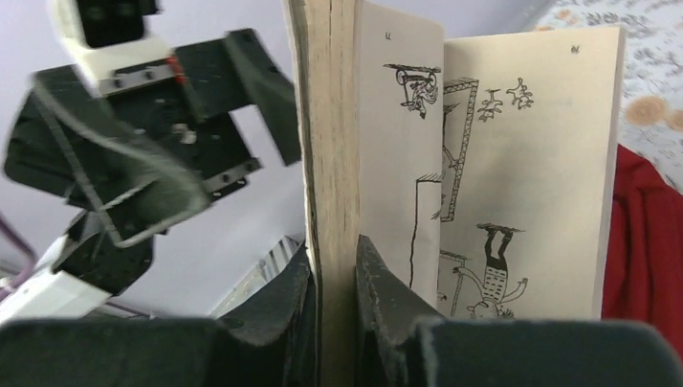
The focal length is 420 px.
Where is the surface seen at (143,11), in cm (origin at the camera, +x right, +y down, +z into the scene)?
(-12.8, -11.7, 26.5)

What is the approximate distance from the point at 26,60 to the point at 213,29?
0.784 feet

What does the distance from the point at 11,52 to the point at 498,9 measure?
2.393 feet

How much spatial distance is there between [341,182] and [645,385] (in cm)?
8.4

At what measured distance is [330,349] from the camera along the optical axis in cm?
10.8

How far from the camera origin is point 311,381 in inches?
3.49

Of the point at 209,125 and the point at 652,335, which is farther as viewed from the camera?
the point at 209,125

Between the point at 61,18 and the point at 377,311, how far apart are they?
272mm

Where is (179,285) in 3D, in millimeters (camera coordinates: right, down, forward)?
(-317, 181, 806)

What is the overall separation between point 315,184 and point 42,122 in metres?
0.259

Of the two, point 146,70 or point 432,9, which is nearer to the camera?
point 146,70

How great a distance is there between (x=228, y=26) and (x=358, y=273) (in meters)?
0.569

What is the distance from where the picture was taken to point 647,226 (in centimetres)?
35.3

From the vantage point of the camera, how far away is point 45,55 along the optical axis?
0.525m

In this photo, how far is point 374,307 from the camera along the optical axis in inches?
3.27

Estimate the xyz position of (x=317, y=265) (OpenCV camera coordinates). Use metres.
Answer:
(-0.006, 0.019, 0.107)

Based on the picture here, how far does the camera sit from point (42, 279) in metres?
0.330

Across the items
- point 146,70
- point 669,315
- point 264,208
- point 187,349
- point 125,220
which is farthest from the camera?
point 264,208

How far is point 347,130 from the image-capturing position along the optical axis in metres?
0.109

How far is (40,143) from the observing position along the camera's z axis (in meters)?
0.279

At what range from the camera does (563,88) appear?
178mm

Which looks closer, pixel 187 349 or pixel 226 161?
pixel 187 349

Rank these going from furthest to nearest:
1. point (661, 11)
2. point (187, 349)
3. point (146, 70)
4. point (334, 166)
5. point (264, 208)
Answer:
1. point (264, 208)
2. point (661, 11)
3. point (146, 70)
4. point (334, 166)
5. point (187, 349)
